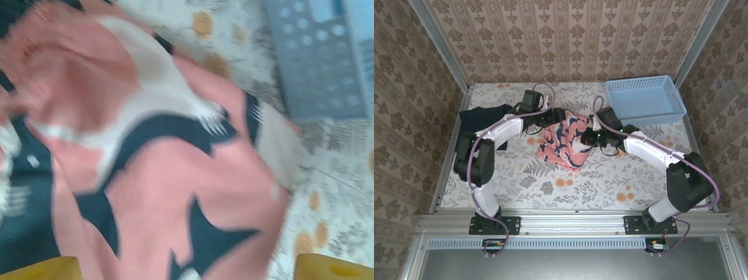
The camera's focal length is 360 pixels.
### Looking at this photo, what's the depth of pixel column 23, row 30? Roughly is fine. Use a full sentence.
Judging by eye, pixel column 23, row 30 is 6 inches from the camera.

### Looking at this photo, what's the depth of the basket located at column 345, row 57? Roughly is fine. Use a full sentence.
Judging by eye, the basket located at column 345, row 57 is 12 inches from the camera.

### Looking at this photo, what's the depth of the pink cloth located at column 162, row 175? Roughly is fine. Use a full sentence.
Judging by eye, the pink cloth located at column 162, row 175 is 7 inches from the camera.

